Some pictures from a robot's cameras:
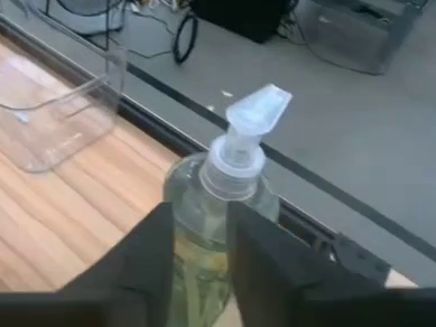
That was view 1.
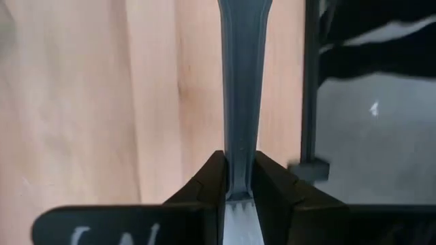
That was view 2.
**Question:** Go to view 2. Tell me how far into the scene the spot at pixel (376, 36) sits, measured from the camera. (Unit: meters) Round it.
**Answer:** ~0.3 metres

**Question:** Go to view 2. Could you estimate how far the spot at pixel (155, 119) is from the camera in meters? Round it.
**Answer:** ~0.2 metres

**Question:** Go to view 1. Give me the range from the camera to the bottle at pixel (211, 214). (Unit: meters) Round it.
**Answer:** ~0.2 metres

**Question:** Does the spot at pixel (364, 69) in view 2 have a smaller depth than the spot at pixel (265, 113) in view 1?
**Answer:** nope

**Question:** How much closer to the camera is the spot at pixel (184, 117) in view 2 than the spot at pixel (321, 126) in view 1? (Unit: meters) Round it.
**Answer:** 1.8 metres

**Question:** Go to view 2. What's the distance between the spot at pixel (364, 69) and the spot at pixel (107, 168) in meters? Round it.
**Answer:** ~0.3 metres

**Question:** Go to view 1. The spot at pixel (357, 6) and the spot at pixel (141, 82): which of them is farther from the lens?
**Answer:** the spot at pixel (357, 6)

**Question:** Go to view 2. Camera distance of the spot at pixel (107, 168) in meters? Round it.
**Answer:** ~0.2 metres

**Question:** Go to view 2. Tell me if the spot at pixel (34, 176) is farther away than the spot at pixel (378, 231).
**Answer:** yep

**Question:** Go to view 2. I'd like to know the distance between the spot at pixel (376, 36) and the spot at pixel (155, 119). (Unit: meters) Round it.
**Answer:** ~0.3 metres

